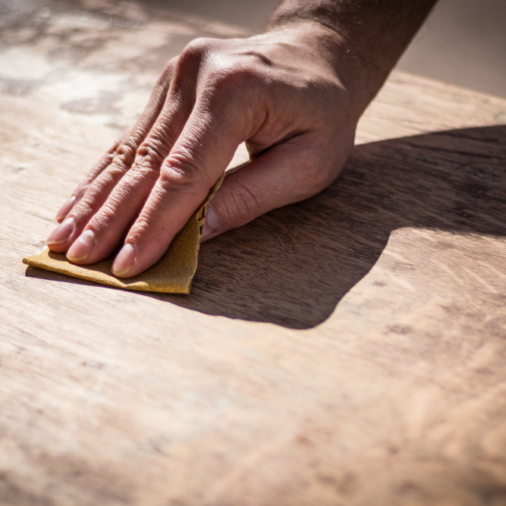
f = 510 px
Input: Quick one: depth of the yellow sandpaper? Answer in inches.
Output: 10
